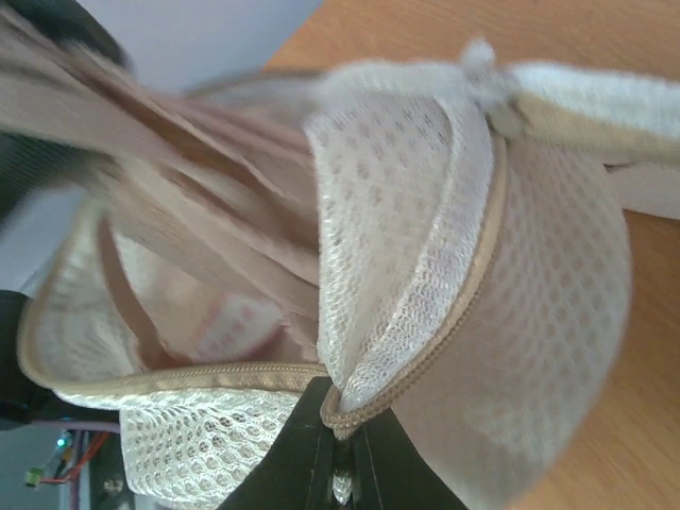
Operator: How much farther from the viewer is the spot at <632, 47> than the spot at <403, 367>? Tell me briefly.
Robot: It's 15 cm farther away.
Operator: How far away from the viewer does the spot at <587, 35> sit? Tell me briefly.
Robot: The depth is 25 cm.
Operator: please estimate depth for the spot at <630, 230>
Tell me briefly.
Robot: About 20 cm from the camera.
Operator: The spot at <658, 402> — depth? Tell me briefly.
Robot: Maybe 17 cm.
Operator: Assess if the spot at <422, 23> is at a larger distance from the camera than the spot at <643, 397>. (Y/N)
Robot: Y
